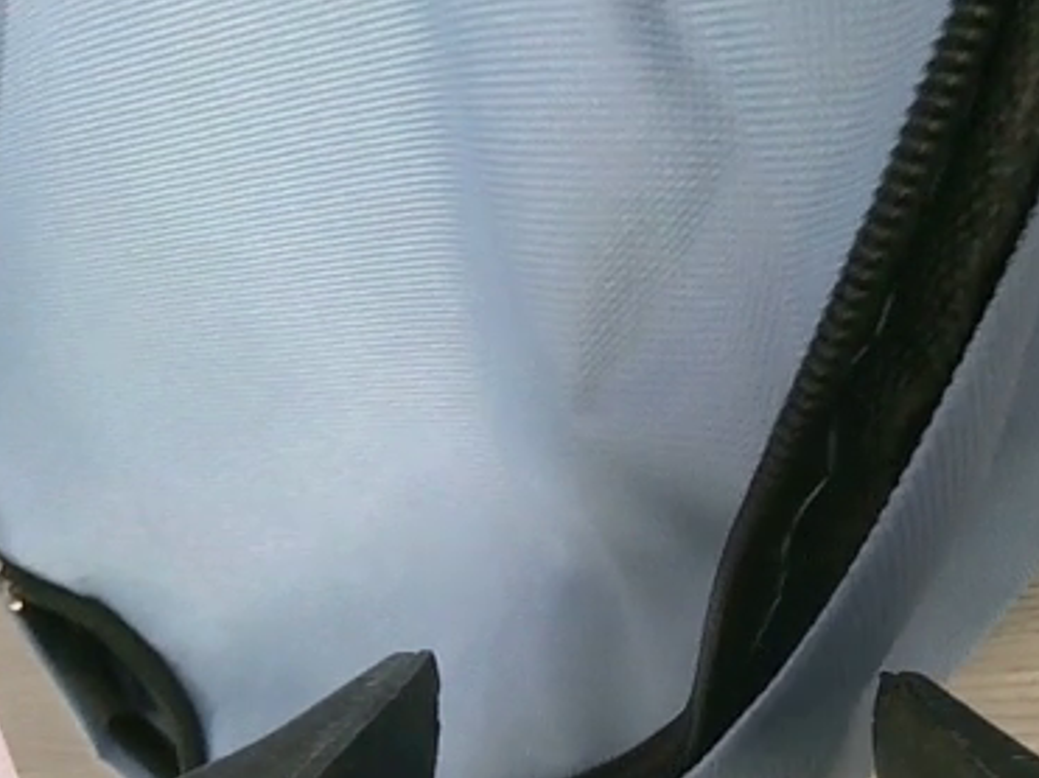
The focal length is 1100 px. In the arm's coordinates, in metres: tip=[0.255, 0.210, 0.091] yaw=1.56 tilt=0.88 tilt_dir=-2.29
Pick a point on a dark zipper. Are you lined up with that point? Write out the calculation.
Dark zipper: at (1034, 23)
Where the gripper would land if lowered straight down: (930, 553)
Offset right in the image ≈ 0.050 m
Offset up in the image ≈ 0.078 m
Image right, in the arm's axes = (cos(yaw), sin(yaw)) = (cos(1.56), sin(1.56)) = (0.011, 1.000)
Image up, in the arm's axes = (-sin(yaw), cos(yaw)) = (-1.000, 0.011)
Move = offset right × image right + offset up × image up = 0.050 × (0.011, 1.000) + 0.078 × (-1.000, 0.011) = (-0.077, 0.051) m
Goal = tip + move = (0.255, 0.210) + (-0.077, 0.051) = (0.178, 0.261) m
Length of the move = √((-0.077)² + 0.051²) = 0.092 m
Lined up (within 0.02 m)? 0.092 ≥ 0.02, so no
